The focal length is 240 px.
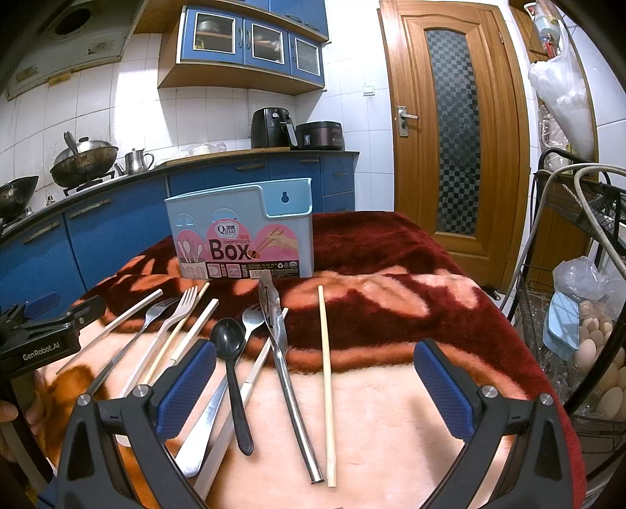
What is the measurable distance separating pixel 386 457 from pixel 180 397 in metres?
0.100

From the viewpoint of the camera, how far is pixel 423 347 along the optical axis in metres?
0.099

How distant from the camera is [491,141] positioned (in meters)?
0.909

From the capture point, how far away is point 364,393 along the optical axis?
0.425ft

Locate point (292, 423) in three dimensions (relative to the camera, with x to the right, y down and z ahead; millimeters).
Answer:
(-12, 83, 113)

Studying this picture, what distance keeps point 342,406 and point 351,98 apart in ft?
5.685

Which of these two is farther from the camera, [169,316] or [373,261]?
[373,261]

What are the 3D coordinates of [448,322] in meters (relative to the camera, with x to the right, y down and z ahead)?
(0.115, 0.043, 0.178)

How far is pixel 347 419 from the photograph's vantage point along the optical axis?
0.375 feet

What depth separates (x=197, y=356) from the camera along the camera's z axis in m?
0.090

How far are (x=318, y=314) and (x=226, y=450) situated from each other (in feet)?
0.448

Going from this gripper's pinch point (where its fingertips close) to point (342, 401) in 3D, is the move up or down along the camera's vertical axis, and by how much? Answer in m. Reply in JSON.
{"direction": "down", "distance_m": 0.040}

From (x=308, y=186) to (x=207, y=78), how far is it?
1.272m

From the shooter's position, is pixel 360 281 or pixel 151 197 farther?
pixel 151 197

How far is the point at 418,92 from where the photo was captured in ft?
3.395

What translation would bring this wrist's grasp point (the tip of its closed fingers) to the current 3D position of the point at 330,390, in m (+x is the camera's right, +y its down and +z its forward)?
(0.009, 0.035, 0.003)

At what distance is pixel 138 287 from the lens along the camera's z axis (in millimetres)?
273

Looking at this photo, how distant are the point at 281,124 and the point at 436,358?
1378 mm

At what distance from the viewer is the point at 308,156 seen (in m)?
1.149

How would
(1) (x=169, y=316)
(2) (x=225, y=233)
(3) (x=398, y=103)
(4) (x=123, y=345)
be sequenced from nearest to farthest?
1. (4) (x=123, y=345)
2. (1) (x=169, y=316)
3. (2) (x=225, y=233)
4. (3) (x=398, y=103)

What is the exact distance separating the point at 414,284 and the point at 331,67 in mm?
1788

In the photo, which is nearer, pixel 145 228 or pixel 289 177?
pixel 145 228

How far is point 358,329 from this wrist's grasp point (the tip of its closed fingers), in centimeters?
6.6

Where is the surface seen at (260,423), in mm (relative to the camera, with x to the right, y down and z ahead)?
(-30, 86, 114)

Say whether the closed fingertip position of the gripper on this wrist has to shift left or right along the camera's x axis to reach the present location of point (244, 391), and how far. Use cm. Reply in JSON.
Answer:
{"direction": "left", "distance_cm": 4.4}

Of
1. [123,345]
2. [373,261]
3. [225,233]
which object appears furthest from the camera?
[373,261]

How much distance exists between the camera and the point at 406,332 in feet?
0.572
